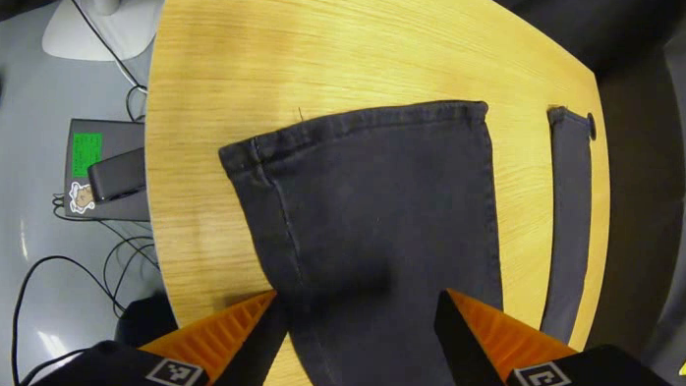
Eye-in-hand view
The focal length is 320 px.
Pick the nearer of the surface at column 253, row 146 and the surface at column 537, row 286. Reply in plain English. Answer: Closer: the surface at column 253, row 146
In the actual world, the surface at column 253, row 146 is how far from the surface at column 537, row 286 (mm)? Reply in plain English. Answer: They're about 343 mm apart.
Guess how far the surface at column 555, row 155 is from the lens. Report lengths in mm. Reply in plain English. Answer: I'd estimate 310 mm.
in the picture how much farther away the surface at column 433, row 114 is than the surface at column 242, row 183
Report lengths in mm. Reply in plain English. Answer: Depth difference is 58 mm.
